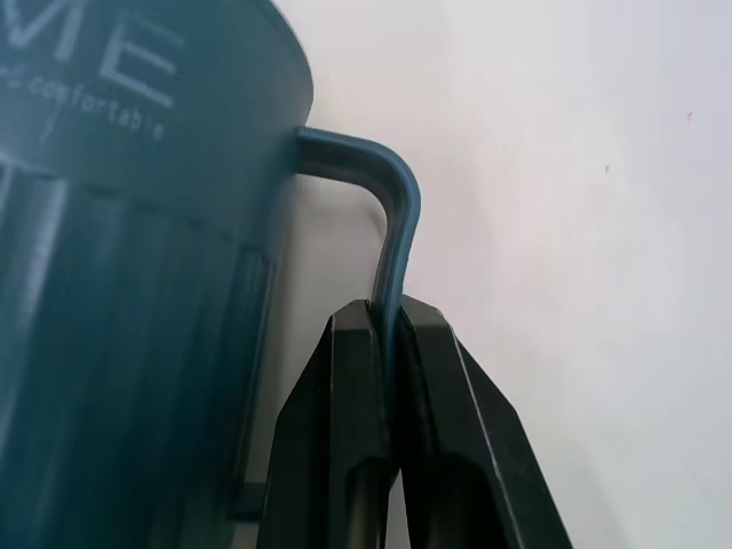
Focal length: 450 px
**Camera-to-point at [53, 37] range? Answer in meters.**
0.058 meters

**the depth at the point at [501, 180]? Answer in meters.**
0.117 meters

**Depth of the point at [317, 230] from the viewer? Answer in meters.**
0.114 meters

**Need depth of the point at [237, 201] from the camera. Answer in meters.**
0.074 meters

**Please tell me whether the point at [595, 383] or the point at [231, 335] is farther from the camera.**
the point at [595, 383]

